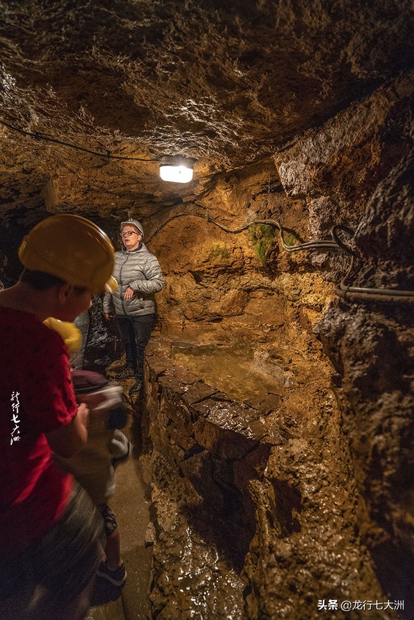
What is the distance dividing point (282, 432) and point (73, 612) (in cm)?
175

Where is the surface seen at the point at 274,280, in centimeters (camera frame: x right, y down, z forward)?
(109, -48, 423)

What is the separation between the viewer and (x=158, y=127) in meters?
2.47

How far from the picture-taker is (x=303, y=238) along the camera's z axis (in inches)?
136

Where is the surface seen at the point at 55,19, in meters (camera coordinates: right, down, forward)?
(-0.78, -1.49, 1.34)

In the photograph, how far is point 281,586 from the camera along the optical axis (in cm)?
166

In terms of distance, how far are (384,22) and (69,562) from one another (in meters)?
3.28

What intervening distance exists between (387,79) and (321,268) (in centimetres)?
154

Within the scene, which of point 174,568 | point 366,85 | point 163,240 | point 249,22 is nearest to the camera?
point 249,22

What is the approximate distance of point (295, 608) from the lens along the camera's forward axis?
5.08 feet

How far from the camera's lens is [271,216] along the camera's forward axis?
3.94 metres

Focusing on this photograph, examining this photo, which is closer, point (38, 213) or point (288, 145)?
point (288, 145)

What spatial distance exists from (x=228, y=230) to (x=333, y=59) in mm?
3009

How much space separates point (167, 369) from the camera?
3.55 meters

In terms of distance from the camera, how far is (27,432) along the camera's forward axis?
1164mm

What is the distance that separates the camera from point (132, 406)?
454 cm

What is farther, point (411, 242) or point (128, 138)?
point (128, 138)

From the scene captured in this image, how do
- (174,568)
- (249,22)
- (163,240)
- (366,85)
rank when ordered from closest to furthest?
(249,22)
(366,85)
(174,568)
(163,240)

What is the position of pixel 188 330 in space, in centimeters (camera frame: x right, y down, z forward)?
(-37, 41, 514)

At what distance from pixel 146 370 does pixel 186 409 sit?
4.66 ft

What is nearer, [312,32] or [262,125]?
[312,32]

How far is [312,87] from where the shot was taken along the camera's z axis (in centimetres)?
184

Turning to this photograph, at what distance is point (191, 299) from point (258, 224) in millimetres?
1929
